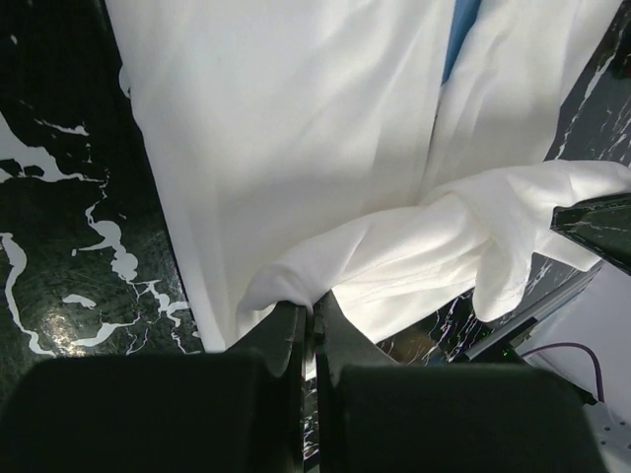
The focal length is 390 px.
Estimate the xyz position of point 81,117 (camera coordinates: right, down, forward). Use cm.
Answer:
(-6.2, -3.2, 10.0)

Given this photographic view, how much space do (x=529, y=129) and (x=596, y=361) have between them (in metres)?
0.782

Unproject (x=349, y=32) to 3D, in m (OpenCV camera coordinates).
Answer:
(0.011, -0.068, 0.124)

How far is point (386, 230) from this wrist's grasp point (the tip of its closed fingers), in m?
0.037

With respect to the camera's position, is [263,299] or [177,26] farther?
[263,299]

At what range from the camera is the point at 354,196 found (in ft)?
0.555

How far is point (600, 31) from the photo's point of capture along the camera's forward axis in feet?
0.663

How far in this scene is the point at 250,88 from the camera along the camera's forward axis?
0.118 metres

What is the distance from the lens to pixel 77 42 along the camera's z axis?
9.1cm

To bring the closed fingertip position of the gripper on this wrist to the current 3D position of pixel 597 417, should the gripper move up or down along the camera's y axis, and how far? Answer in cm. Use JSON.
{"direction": "down", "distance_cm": 20.1}

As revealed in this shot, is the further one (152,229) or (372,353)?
(152,229)

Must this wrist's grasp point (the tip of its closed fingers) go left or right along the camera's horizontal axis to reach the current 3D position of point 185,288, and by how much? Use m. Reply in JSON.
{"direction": "left", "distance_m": 0.052}

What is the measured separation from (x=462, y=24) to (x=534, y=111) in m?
0.082

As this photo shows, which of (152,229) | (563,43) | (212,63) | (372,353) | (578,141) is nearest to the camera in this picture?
(372,353)

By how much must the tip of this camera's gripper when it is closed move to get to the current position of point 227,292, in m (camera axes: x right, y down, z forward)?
(-0.037, 0.003, 0.016)

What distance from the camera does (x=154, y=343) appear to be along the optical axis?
0.167m

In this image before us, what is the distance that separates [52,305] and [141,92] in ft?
0.261

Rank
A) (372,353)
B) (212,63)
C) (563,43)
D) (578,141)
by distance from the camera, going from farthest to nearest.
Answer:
1. (578,141)
2. (563,43)
3. (212,63)
4. (372,353)

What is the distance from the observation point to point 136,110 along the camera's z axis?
10.6cm

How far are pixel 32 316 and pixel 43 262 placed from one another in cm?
2.3

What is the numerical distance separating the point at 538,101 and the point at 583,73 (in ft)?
0.231

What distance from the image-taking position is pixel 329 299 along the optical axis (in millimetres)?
120

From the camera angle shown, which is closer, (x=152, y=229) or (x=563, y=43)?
(x=152, y=229)

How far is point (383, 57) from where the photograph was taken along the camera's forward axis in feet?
0.447

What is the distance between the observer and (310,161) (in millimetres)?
147

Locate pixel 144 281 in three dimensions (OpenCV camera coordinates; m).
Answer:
(-0.065, 0.016, 0.144)

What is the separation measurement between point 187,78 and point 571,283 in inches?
28.25
